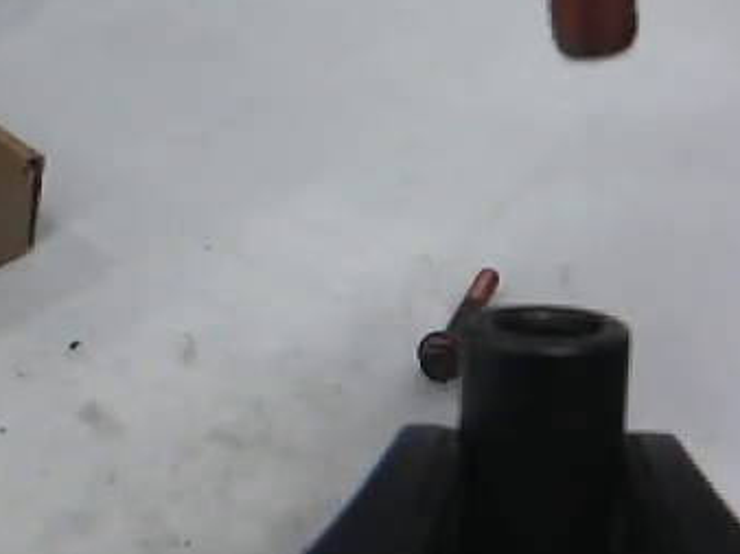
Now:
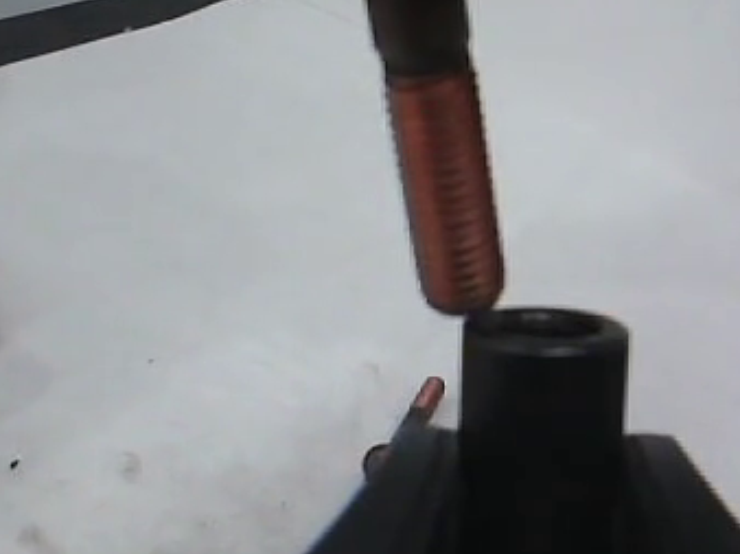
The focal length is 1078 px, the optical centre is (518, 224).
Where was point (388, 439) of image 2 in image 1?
[443, 329]
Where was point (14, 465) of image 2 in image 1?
[74, 346]
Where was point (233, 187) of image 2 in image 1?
[283, 78]
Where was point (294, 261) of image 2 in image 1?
[346, 153]
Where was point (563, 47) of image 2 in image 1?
out of view
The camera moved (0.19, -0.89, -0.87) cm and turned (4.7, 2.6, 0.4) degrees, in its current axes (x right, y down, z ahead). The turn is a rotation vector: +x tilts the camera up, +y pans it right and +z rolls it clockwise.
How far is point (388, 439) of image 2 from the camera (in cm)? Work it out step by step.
Match in image 1: (443, 329)
Lens distortion: small
With the camera's turn undone = (443, 329) rotated by (-4.7, -2.6, -0.4) degrees = (394, 421)
Shift in y = 421 - 439 = -18 px
Pixels from centre = 421 - 224 = 197 px
Depth = (focal length × move down - pixels from centre × move ahead) / shift = (1078 × (-0.89) - 197 × (-0.87)) / (-18) = (-959.42 - (-171.39)) / (-18) = -788.03 / (-18) = 43.8 cm
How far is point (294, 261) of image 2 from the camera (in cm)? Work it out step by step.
Match in image 1: (346, 153)
Lens distortion: small
With the camera's turn undone = (346, 153) rotated by (-4.7, -2.6, -0.4) degrees = (296, 243)
Shift in y = 243 - 261 = -18 px
Pixels from centre = 243 - 224 = 19 px
Depth = (focal length × move down - pixels from centre × move ahead) / shift = (1078 × (-0.89) - 19 × (-0.87)) / (-18) = (-959.42 - (-16.53)) / (-18) = -942.89 / (-18) = 52.4 cm
